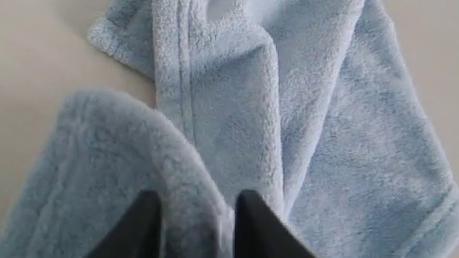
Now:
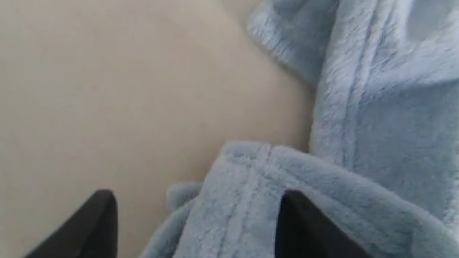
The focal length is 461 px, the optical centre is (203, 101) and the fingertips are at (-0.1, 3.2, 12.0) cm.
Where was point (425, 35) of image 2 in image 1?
[221, 15]
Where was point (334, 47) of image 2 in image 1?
[157, 37]
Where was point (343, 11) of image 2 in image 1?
[155, 6]
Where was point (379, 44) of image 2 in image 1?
[189, 28]
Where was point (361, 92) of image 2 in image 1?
[189, 72]
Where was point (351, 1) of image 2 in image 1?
out of view
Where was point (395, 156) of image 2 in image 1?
[223, 116]
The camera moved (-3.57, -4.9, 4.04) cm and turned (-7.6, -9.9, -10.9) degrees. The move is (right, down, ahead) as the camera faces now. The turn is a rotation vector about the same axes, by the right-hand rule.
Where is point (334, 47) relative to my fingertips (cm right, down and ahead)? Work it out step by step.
Same point in image 1: (157, 37)
Lens distortion: small
With the camera's turn undone = (157, 37) rotated by (7.6, 9.9, 10.9) degrees = (256, -27)
Parallax in x = 256 - 334 = -78 px
Pixels from centre = 256 - 203 = 53 px
Depth = (focal length · move right - pixels from centre · move ahead) / parallax = (461 · (-3.57) - 53 · 4.04) / (-78) = (-1645.77 - 214.12) / (-78) = -1859.89 / (-78) = 23.8 cm
Right of the camera = (x - centre x) · depth / focal length = (334 - 203) · 23.8 / 461 = 6.8 cm
Down from the camera = (y - centre y) · depth / focal length = (47 - 101) · 23.8 / 461 = -2.8 cm
Offset = (right, down, depth) - fingertips = (6.8, -2.8, 23.8) - (-0.1, 3.2, 12.0) = (6.9, -6.0, 11.8) cm
Is that point where the fingertips would close? no
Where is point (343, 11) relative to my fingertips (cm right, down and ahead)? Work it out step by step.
Same point in image 1: (155, 6)
Lens distortion: small
With the camera's turn undone = (155, 6) rotated by (7.6, 9.9, 10.9) degrees = (260, -60)
Parallax in x = 260 - 343 = -83 px
Pixels from centre = 260 - 203 = 57 px
Depth = (focal length · move right - pixels from centre · move ahead) / parallax = (461 · (-3.57) - 57 · 4.04) / (-83) = (-1645.77 - 230.28) / (-83) = -1876.05 / (-83) = 22.6 cm
Right of the camera = (x - centre x) · depth / focal length = (343 - 203) · 22.6 / 461 = 6.9 cm
Down from the camera = (y - centre y) · depth / focal length = (11 - 101) · 22.6 / 461 = -4.4 cm
Offset = (right, down, depth) - fingertips = (6.9, -4.4, 22.6) - (-0.1, 3.2, 12.0) = (7.0, -7.6, 10.6) cm
Is that point where the fingertips would close? no
